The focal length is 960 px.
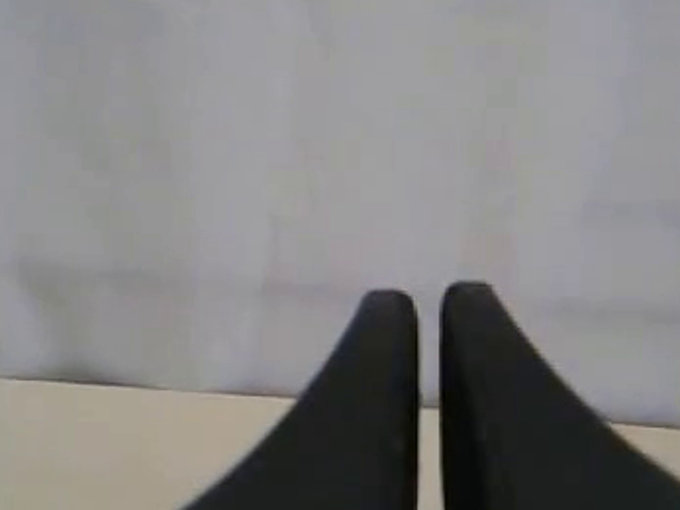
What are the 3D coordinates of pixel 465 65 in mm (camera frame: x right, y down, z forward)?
(105, -158, 793)

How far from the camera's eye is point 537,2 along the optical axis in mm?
765

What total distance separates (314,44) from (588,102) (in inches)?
9.33

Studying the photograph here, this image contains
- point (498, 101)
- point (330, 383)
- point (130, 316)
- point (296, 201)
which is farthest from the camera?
point (130, 316)

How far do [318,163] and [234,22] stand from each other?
0.142 meters

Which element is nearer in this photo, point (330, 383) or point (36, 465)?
point (330, 383)

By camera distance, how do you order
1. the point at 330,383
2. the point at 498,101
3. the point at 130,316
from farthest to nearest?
the point at 130,316, the point at 498,101, the point at 330,383

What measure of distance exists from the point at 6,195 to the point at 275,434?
854 mm

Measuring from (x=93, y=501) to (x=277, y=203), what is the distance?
0.278 m

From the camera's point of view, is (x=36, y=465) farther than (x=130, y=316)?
No

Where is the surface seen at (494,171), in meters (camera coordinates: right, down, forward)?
(0.134, -0.072, 0.831)

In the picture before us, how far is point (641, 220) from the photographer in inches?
32.98

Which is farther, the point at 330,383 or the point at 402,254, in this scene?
the point at 402,254

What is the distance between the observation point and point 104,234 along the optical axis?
892mm

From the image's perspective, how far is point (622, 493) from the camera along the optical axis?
0.235ft

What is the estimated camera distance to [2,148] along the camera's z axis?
865mm

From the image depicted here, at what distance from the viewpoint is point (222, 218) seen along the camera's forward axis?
87.4 cm

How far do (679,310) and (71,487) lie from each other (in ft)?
1.754

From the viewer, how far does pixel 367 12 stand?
782 millimetres

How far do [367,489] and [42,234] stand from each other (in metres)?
0.868

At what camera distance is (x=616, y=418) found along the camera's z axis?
92.2 centimetres

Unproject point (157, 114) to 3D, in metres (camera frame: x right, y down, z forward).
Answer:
(-0.158, -0.121, 0.838)

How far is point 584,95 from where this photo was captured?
2.607 ft
